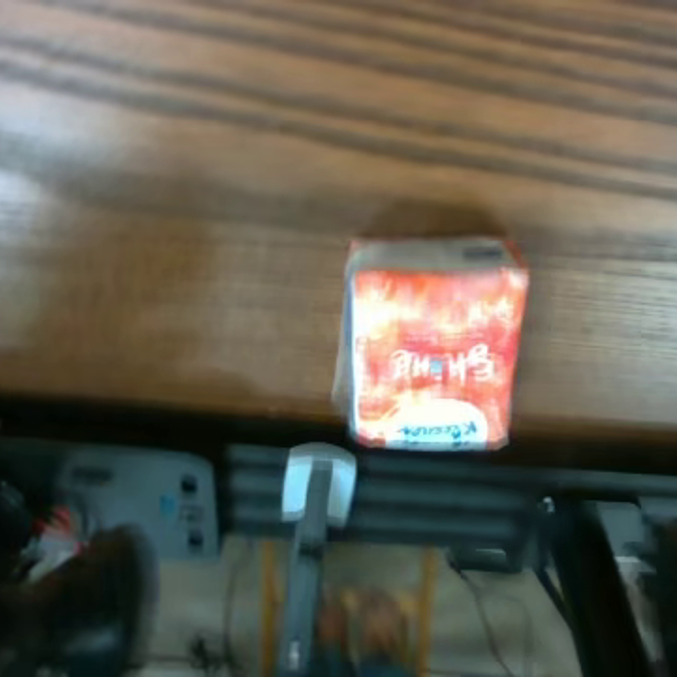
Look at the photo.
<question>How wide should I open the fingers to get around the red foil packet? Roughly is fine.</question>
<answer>5 centimetres</answer>
